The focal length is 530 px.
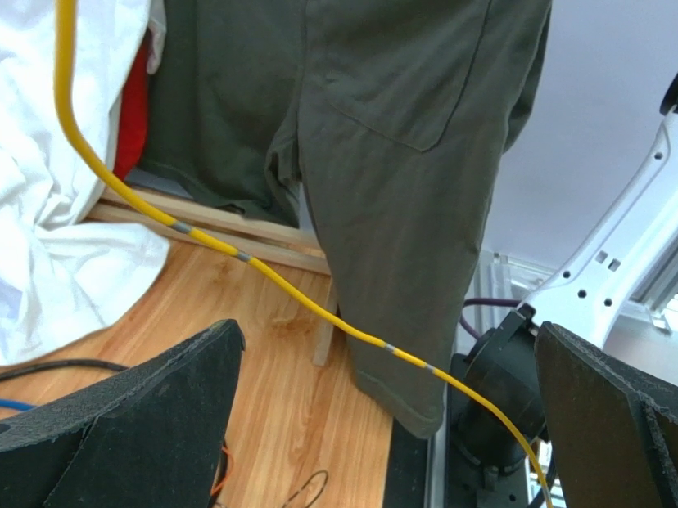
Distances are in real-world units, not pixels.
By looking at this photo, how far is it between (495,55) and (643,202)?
5.91 inches

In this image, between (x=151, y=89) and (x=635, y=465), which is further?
(x=151, y=89)

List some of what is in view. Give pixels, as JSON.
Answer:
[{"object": "yellow cable", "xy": [251, 261]}]

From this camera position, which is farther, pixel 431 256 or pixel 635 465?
pixel 431 256

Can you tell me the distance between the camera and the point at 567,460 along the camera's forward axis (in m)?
0.116

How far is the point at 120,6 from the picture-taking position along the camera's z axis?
20.02 inches

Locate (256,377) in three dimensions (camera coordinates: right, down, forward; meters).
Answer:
(-0.072, 0.111, 0.479)

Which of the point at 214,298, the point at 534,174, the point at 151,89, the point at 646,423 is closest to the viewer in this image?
the point at 646,423

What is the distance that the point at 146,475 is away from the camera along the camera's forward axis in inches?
3.74

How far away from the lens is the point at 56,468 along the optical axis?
0.230 feet

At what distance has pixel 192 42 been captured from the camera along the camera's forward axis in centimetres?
56.2

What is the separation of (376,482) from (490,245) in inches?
15.70

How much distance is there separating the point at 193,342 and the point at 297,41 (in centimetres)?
38.6

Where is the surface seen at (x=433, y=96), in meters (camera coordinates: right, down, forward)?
(0.065, -0.107, 0.358)

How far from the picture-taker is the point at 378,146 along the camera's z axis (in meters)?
0.411

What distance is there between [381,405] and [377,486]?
0.079 meters

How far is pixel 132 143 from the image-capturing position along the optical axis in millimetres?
589

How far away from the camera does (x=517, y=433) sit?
377mm
